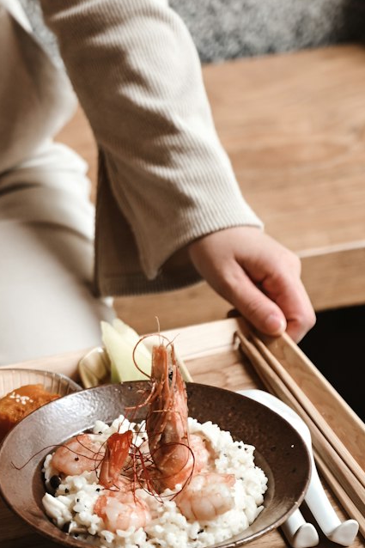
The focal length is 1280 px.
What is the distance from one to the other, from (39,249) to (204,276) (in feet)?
0.75

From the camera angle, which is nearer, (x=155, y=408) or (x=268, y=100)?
(x=155, y=408)

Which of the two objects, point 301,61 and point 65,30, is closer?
point 65,30

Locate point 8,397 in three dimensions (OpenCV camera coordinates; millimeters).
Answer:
(-139, 98, 1007)

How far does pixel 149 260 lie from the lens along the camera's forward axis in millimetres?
1274

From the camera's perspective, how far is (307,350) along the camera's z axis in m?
1.94

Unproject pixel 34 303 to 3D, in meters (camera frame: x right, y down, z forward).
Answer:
(-0.15, 0.03, 1.30)

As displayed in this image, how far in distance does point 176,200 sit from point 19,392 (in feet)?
0.99

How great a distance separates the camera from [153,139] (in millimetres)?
1261

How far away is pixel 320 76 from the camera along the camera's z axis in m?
2.05

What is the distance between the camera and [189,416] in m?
0.96

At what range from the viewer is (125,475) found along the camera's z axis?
0.86 m

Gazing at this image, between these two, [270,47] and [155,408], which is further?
[270,47]

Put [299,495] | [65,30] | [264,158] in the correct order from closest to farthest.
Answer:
[299,495] < [65,30] < [264,158]

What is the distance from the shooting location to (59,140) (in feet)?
6.10

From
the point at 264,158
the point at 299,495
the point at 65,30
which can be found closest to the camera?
the point at 299,495

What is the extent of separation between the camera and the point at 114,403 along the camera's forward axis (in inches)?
38.1

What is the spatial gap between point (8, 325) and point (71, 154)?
34cm

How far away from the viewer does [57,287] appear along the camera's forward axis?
134 cm

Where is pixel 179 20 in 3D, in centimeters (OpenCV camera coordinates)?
(0, -26, 133)

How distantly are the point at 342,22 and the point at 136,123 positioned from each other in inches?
38.4

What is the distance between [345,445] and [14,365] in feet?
0.98

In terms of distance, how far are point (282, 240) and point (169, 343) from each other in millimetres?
683
